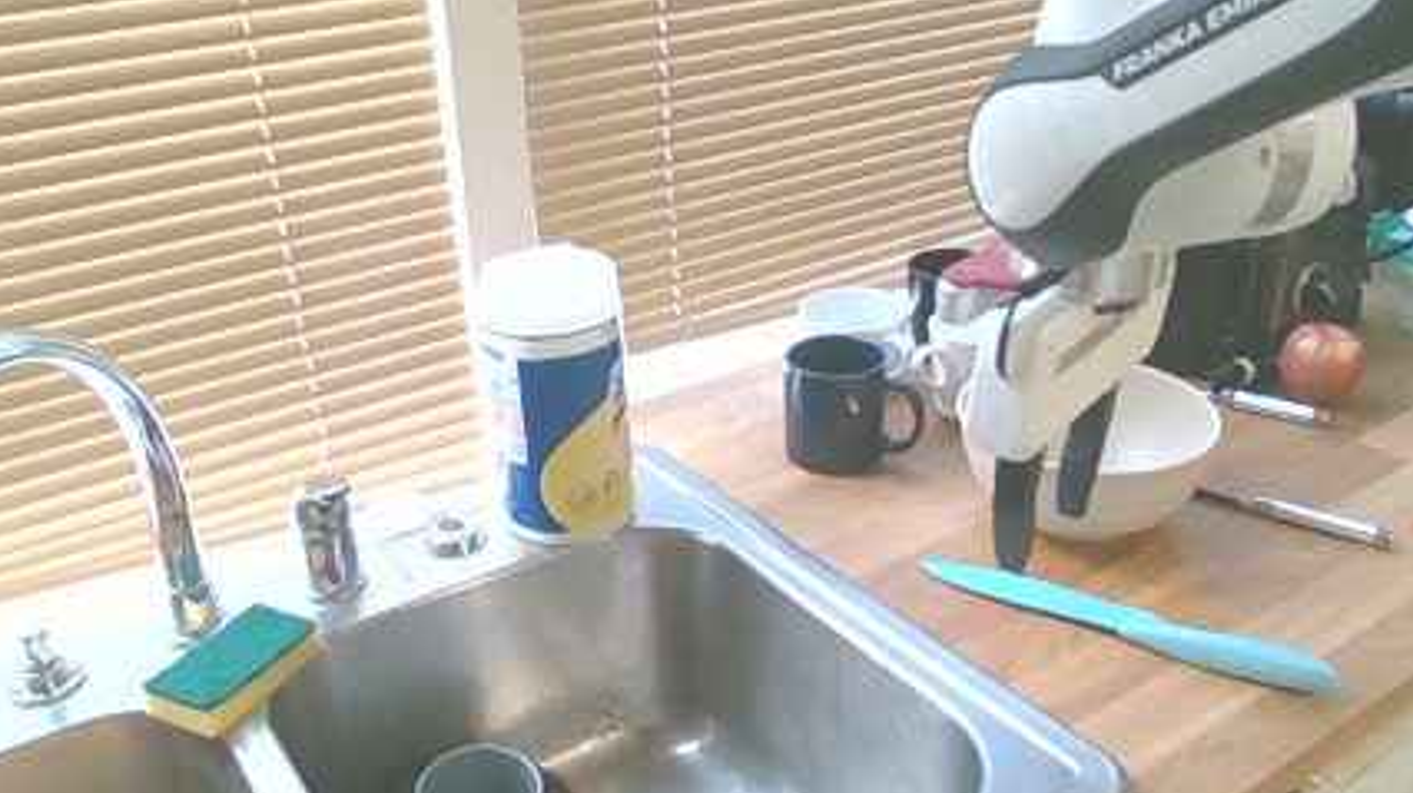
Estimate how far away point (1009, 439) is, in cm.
68.3
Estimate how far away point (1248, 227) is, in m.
0.599
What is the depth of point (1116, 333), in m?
0.757
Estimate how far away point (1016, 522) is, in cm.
75.1
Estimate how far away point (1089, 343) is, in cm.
73.5
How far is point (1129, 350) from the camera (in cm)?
78.3
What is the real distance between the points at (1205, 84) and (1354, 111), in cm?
14.5
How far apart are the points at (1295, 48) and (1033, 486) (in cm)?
33.5
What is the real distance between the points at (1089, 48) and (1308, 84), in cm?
10.2
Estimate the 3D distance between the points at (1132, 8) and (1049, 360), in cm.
18.1
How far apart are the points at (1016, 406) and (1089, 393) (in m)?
0.095
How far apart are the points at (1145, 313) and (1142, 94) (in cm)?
30.5
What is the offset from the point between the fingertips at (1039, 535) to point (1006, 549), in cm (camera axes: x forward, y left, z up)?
-4.0, 3.2, -0.2
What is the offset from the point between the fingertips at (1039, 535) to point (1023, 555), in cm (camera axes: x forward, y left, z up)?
-4.6, 2.4, -0.5
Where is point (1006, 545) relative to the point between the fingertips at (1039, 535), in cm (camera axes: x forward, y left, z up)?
-4.1, 3.2, 0.0
